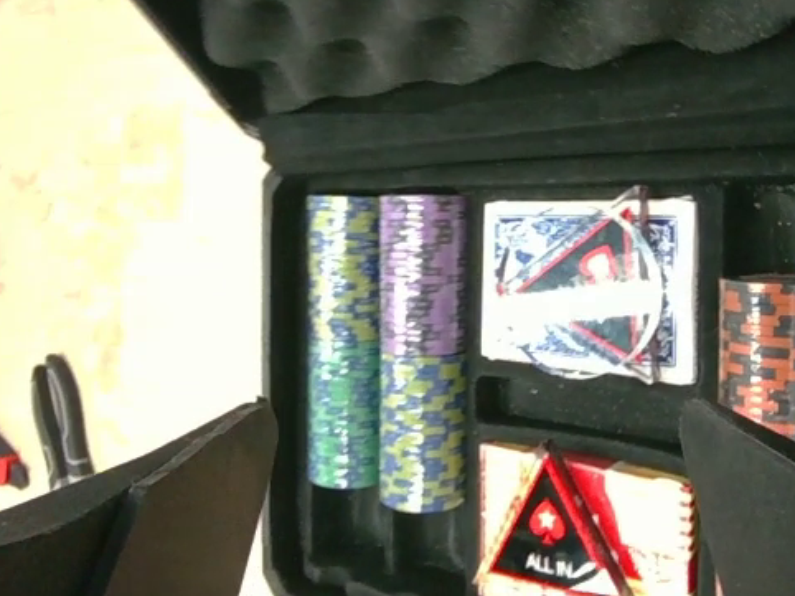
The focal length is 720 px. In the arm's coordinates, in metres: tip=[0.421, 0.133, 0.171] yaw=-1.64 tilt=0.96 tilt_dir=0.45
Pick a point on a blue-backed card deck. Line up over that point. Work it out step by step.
Blue-backed card deck: at (556, 246)
Going straight down, the gripper lands at: (692, 349)
Gap right in the image ~ -0.051 m
Gap up in the image ~ 0.037 m
Image right, in the arm's axes = (cos(yaw), sin(yaw)) = (cos(-1.64), sin(-1.64)) = (-0.069, -0.998)
Image up, in the arm's axes = (-sin(yaw), cos(yaw)) = (0.998, -0.069)
Move = gap right * image right + gap up * image up = -0.051 * (-0.069, -0.998) + 0.037 * (0.998, -0.069) = (0.040, 0.048) m
Goal = tip + move = (0.421, 0.133) + (0.040, 0.048) = (0.461, 0.181) m
Length of the move = sqrt(0.040**2 + 0.048**2) = 0.062 m
Lined up before the move (within 0.02 m)? 0.062 >= 0.02, so no
